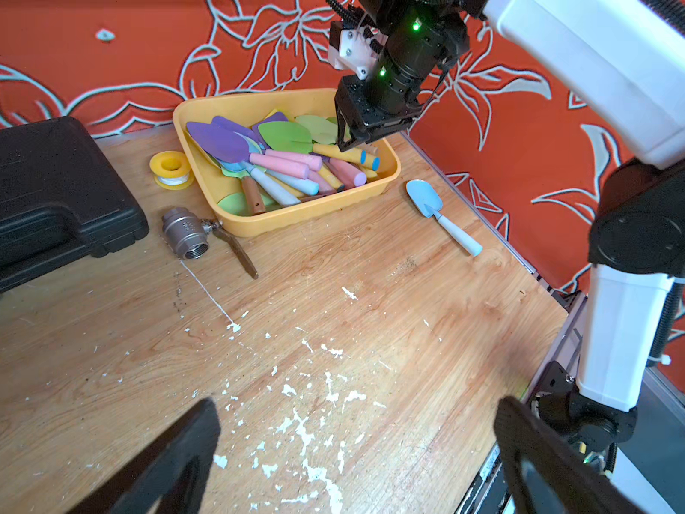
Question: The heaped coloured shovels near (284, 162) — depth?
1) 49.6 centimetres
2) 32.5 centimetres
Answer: 1

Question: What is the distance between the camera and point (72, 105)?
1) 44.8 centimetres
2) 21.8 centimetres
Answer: 1

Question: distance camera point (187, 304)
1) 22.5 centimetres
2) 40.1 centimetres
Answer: 2

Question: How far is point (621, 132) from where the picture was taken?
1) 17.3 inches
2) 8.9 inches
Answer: 2

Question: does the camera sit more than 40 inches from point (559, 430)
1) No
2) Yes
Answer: 1

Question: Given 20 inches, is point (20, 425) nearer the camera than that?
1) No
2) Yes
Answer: 2

